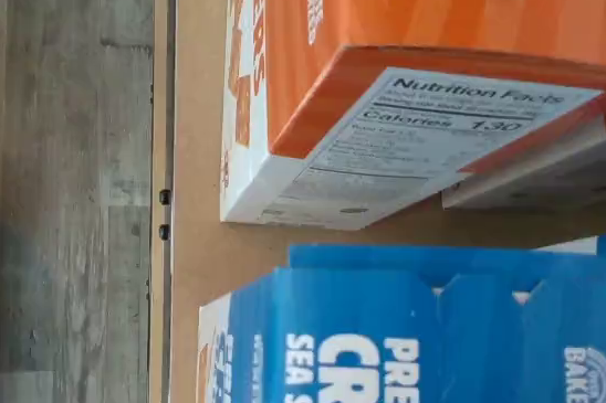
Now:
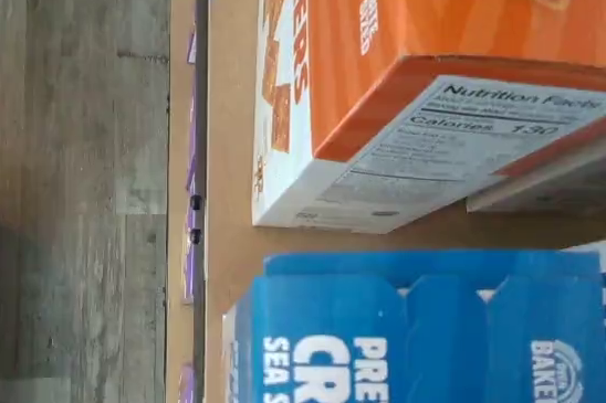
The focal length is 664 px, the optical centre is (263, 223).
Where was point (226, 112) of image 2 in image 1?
[193, 103]
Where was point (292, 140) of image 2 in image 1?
[251, 134]
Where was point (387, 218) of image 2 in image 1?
[357, 215]
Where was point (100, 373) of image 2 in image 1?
[82, 367]
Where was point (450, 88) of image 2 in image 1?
[400, 82]
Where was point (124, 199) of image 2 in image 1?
[107, 190]
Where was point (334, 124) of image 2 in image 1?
[286, 117]
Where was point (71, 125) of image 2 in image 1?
[53, 115]
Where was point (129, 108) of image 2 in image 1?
[113, 98]
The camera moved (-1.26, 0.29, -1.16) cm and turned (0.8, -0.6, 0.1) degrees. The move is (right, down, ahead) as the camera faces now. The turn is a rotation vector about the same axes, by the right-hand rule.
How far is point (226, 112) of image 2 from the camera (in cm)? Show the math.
Match in image 1: (193, 103)
Lens distortion: small
With the camera's turn undone = (193, 103) rotated by (-0.8, 0.6, -0.1) degrees = (200, 113)
Disparity in x = 200 - 226 = -26 px
Pixels from centre = 200 - 263 = -63 px
Depth = (focal length * move right - pixels from centre * move ahead) / disparity = (664 * (-1.26) - (-63) * (-1.16)) / (-26) = (-836.64 - 73.08) / (-26) = -909.72 / (-26) = 35.0 cm
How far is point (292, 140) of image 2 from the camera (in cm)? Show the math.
Match in image 1: (251, 134)
Lens distortion: small
With the camera's turn undone = (251, 134) rotated by (-0.8, 0.6, -0.1) degrees = (258, 143)
Disparity in x = 258 - 292 = -34 px
Pixels from centre = 258 - 263 = -5 px
Depth = (focal length * move right - pixels from centre * move ahead) / disparity = (664 * (-1.26) - (-5) * (-1.16)) / (-34) = (-836.64 - 5.8) / (-34) = -842.44 / (-34) = 24.8 cm
